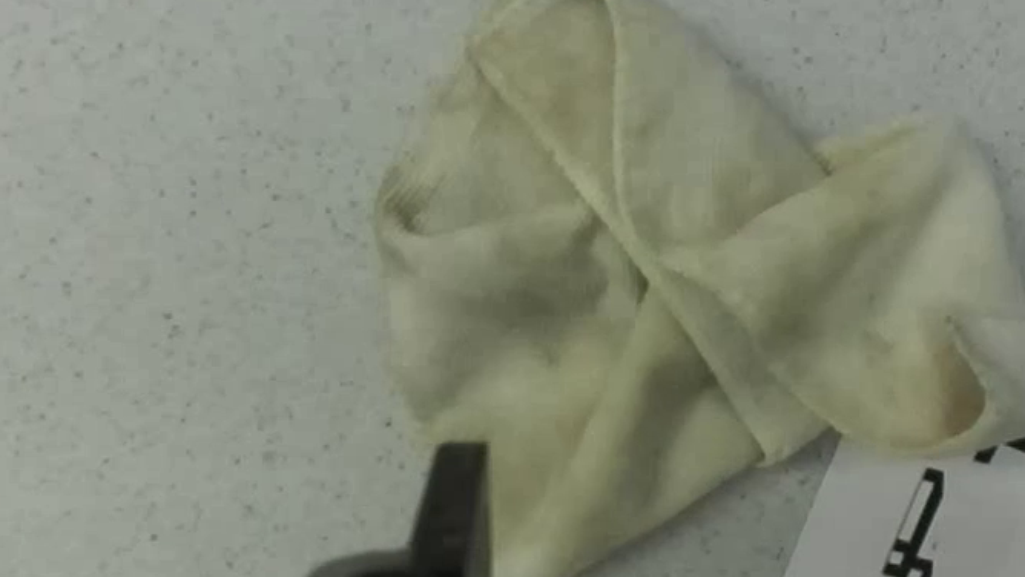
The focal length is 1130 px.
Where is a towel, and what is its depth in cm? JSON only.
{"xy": [691, 289], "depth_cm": 30.7}
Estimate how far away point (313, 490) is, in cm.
35.6
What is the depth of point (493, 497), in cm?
35.3
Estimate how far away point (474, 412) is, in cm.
34.7
